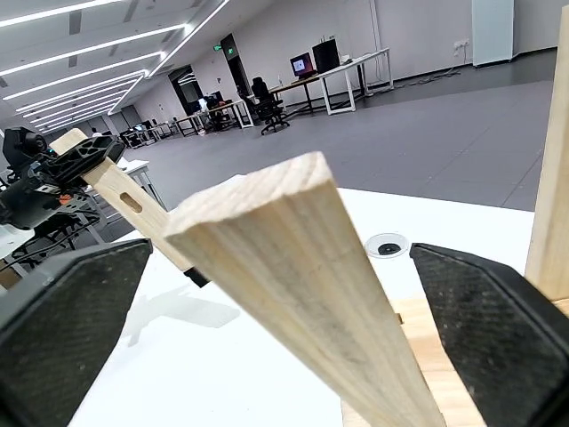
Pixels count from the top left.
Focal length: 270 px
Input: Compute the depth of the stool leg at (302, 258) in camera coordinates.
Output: 6.5 centimetres
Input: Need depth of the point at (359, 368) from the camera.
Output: 9.3 centimetres
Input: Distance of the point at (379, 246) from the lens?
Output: 38.0 centimetres
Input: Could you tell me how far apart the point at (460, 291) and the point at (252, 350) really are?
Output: 26.6 centimetres
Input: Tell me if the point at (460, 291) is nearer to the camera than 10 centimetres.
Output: yes
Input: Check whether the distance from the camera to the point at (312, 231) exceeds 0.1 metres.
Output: no
